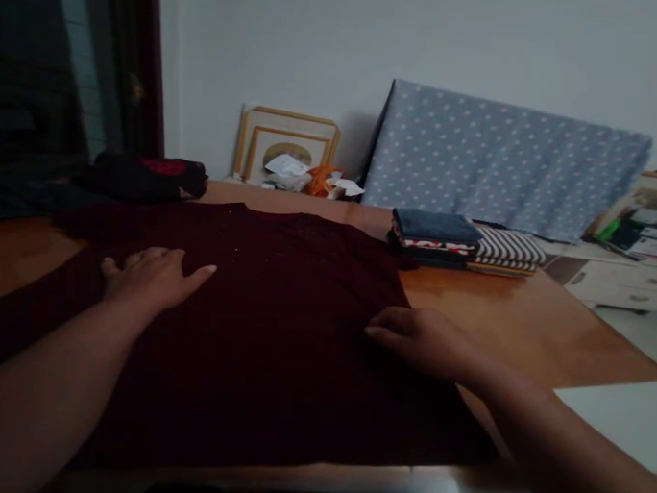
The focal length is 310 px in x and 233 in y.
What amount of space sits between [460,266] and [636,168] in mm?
1545

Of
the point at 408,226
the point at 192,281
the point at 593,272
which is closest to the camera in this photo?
the point at 192,281

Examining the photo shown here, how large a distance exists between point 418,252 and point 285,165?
1088 millimetres

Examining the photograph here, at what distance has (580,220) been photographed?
1.634 metres

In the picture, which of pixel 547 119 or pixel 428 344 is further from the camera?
pixel 547 119

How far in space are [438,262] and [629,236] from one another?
2225 mm

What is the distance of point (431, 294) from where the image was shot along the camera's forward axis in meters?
0.567

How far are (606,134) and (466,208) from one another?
0.780 metres

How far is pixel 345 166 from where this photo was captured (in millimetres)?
1509

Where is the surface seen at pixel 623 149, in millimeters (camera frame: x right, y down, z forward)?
(1358, -589, 1286)

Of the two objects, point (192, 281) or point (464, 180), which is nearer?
point (192, 281)

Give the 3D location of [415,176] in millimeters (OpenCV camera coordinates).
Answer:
(421, -446, 1409)

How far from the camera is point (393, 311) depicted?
37.8cm

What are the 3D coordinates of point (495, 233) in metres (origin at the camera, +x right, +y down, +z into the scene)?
(0.366, -0.039, 0.652)

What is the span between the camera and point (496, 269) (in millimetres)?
643

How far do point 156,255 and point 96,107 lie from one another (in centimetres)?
126.6

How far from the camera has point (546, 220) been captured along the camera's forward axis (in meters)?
1.615

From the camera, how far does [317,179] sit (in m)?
1.407

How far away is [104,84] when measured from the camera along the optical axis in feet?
3.706

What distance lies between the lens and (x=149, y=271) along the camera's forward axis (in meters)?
0.406

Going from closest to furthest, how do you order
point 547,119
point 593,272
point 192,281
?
point 192,281 → point 547,119 → point 593,272

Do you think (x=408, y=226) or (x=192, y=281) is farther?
(x=408, y=226)

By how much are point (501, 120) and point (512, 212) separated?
629 mm
